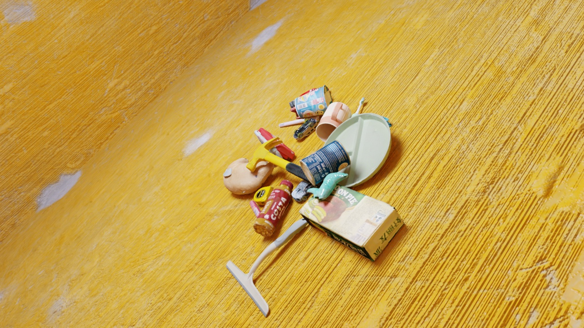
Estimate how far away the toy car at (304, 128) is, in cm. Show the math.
Opposite edges: (318, 116), (296, 139)
Physical size ≈ 10.7 cm
Size in the image = √((318 - 296)² + (139 - 116)²) = 32 px
Focal length ≈ 420 px
Depth = focal length · physical size / size in the image = 420 · 10.7 / 32 = 140.4 cm
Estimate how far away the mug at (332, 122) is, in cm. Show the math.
Opposite edges: (316, 134), (346, 105)
Physical size ≈ 12.5 cm
Size in the image = √((346 - 316)² + (134 - 105)²) = 42 px
Depth = focal length · physical size / size in the image = 420 · 12.5 / 42 = 125.0 cm
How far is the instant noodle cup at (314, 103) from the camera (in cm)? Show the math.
Opposite edges: (293, 107), (331, 94)
Physical size ≈ 13.2 cm
Size in the image = √((331 - 293)² + (107 - 94)²) = 40 px
Depth = focal length · physical size / size in the image = 420 · 13.2 / 40 = 138.6 cm
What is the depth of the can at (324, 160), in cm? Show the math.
Opposite edges: (305, 175), (346, 151)
Physical size ≈ 12.1 cm
Size in the image = √((346 - 305)² + (175 - 151)²) = 48 px
Depth = focal length · physical size / size in the image = 420 · 12.1 / 48 = 105.9 cm
